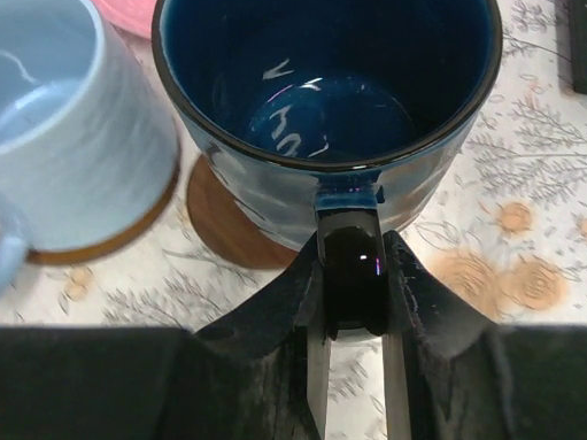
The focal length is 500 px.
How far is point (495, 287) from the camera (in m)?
0.269
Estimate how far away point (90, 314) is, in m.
0.240
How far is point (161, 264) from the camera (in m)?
0.254
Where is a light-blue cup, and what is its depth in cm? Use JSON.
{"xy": [21, 118], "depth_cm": 25.9}
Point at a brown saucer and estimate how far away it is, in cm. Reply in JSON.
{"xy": [228, 232], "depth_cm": 26.1}
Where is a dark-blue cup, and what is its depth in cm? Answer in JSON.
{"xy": [325, 25], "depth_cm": 17.7}
